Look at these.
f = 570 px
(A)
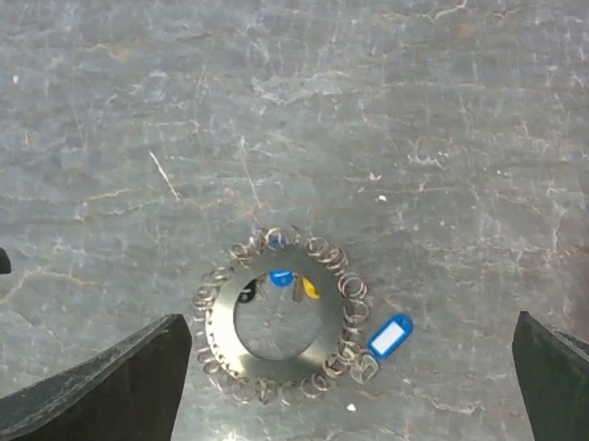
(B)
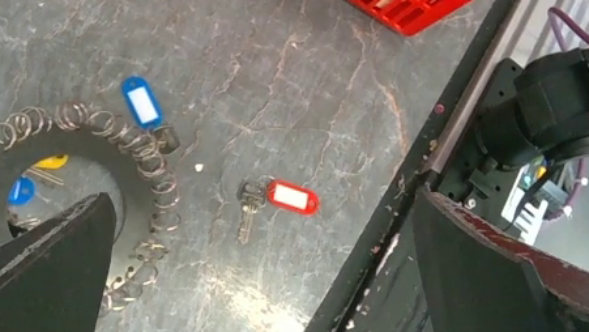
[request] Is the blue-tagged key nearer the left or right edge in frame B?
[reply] left
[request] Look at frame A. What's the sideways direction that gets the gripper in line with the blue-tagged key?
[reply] right
